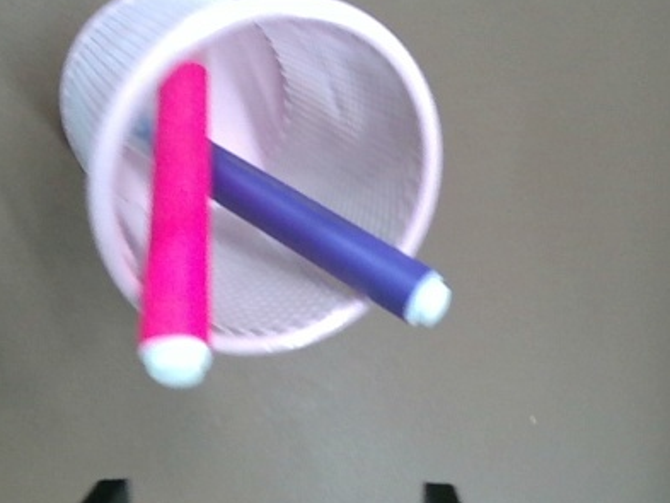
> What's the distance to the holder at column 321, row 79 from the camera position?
21.5 centimeters.
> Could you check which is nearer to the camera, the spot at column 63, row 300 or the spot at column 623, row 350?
The spot at column 63, row 300.
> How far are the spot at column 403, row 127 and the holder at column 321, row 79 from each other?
4.5 centimeters.
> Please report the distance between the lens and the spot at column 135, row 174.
23.3 centimeters.
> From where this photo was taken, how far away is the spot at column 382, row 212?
19.6 centimeters.
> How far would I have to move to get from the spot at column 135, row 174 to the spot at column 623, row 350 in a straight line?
34.4 centimeters.
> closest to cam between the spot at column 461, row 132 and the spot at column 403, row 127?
The spot at column 403, row 127.
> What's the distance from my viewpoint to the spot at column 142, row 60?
13.6 centimeters.
